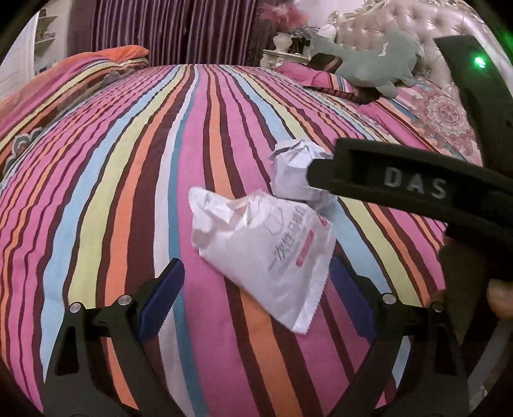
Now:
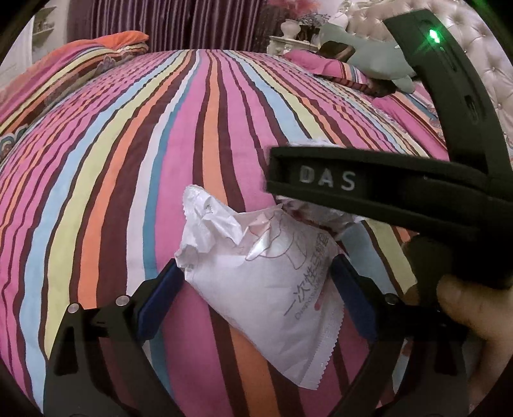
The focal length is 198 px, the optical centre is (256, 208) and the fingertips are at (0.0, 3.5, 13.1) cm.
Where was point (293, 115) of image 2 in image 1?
[281, 121]
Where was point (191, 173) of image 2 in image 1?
[202, 163]
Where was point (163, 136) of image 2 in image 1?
[178, 137]
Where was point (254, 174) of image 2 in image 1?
[250, 165]
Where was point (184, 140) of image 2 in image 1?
[195, 140]
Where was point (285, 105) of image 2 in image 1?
[275, 113]
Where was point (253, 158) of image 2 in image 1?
[249, 152]
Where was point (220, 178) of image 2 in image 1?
[224, 167]
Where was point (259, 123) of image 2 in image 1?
[253, 128]
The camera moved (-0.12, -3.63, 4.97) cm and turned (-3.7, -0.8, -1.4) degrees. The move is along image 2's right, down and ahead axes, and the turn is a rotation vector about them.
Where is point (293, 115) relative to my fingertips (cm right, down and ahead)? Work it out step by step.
In image 1: (281, 121)
Lens distortion: small
Corrected for the turn = (281, 121) rotated by (3.7, 0.8, 1.4) degrees = (287, 106)
Parallax in y = 106 − 115 = -9 px, too small to triangulate
Estimated depth ≈ 26.8 cm
Right of the camera ≈ 5.5 cm
Down from the camera ≈ -13.9 cm
From the fingertips = (right, down, depth) − fingertips = (5.5, -13.9, 26.8) − (0.0, 3.5, 13.1) = (5.5, -17.4, 13.7) cm
Between the fingers? no
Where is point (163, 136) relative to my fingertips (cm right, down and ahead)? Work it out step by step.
In image 1: (178, 137)
Lens distortion: too large to triangulate
Estimated depth ≈ 18.4 cm
Right of the camera ≈ -9.9 cm
Down from the camera ≈ -7.7 cm
From the fingertips = (right, down, depth) − fingertips = (-9.9, -7.7, 18.4) − (0.0, 3.5, 13.1) = (-9.9, -11.2, 5.3) cm
Between the fingers? no
